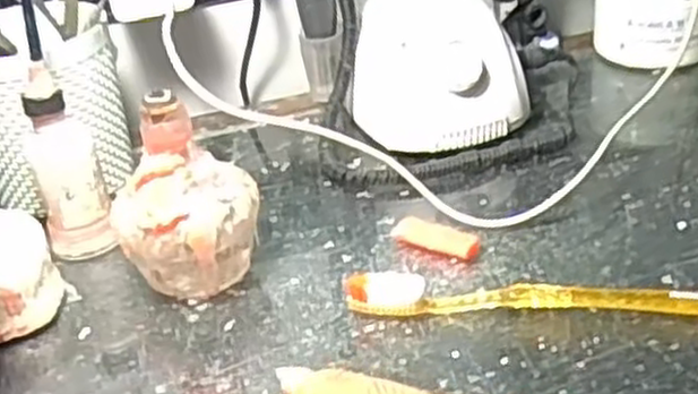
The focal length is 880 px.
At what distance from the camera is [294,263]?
1.599ft

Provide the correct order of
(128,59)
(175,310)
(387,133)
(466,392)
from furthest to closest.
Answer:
(128,59) > (387,133) > (175,310) > (466,392)

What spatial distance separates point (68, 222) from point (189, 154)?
0.327 feet

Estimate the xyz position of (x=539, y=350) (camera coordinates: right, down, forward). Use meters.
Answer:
(0.088, 0.071, 0.410)

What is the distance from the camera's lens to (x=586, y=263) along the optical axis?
46.2 centimetres

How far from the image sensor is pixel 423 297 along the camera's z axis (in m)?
0.435

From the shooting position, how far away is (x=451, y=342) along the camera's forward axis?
42.0 cm

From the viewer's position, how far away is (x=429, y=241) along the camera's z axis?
0.482 m

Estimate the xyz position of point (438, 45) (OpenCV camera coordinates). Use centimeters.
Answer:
(5.7, -9.6, 55.9)

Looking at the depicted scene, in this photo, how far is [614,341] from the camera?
409 millimetres

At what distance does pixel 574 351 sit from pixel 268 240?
0.185m

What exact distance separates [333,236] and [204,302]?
0.086 meters

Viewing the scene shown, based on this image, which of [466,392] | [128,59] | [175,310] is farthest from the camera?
[128,59]

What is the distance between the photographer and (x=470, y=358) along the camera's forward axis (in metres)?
0.411

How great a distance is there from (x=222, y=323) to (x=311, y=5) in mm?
229

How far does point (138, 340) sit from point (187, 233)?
61 millimetres

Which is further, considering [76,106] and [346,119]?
[346,119]

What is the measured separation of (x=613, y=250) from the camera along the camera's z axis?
46.9 cm

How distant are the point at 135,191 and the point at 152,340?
7.5cm

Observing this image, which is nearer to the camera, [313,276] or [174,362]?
[174,362]

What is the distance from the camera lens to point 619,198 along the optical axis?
1.674ft

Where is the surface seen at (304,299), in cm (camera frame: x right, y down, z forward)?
(-2.3, 5.3, 45.9)

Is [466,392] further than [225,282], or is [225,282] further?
[225,282]
